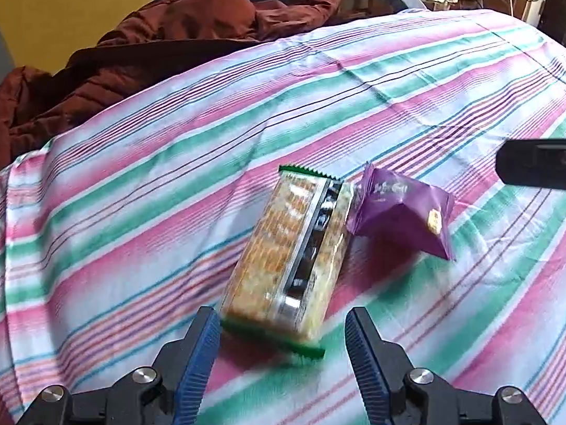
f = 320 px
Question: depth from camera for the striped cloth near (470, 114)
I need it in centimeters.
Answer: Looks like 24.6 centimeters.

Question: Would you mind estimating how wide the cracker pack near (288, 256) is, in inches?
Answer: That'd be about 2.0 inches.

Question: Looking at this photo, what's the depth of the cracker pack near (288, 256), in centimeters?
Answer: Roughly 16.3 centimeters.

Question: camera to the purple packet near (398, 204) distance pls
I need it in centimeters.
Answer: Maybe 16.4 centimeters.

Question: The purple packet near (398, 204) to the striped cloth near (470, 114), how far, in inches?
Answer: roughly 6.6 inches

